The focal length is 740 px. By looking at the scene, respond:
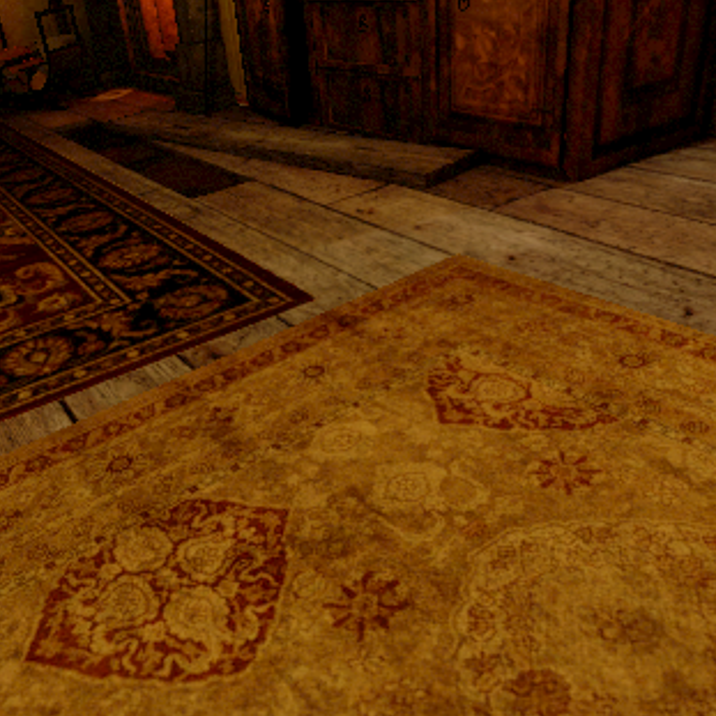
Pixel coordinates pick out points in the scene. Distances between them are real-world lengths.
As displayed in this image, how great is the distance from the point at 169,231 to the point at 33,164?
48.3 inches

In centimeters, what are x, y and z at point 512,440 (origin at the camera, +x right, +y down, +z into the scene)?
(22, 12, 111)

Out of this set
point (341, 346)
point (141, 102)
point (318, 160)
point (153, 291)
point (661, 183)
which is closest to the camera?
point (341, 346)

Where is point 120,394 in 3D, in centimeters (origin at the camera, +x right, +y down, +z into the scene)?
(-44, 7, 131)

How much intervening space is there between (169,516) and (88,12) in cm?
431

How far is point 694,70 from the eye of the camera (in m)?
2.22

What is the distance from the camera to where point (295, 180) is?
7.74 feet

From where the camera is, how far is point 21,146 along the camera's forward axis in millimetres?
3175

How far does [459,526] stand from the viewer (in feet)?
3.15

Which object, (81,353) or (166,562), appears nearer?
(166,562)

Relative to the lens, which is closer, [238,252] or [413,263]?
[413,263]

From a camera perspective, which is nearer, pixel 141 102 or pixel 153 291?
pixel 153 291

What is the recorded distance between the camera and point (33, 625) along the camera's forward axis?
0.84 metres

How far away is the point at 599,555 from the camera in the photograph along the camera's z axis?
91cm

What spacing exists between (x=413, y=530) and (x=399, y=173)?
1.47 metres

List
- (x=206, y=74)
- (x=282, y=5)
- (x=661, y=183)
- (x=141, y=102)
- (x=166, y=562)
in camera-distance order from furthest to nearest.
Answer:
(x=141, y=102)
(x=206, y=74)
(x=282, y=5)
(x=661, y=183)
(x=166, y=562)

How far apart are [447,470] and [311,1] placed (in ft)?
7.40

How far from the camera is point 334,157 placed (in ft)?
7.83

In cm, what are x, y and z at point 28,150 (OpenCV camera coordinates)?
(-145, -91, 308)

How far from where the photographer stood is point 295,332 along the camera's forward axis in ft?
4.72

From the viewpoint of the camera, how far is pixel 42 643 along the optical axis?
82cm

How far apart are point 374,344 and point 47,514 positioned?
2.13ft

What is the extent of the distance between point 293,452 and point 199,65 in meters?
2.81
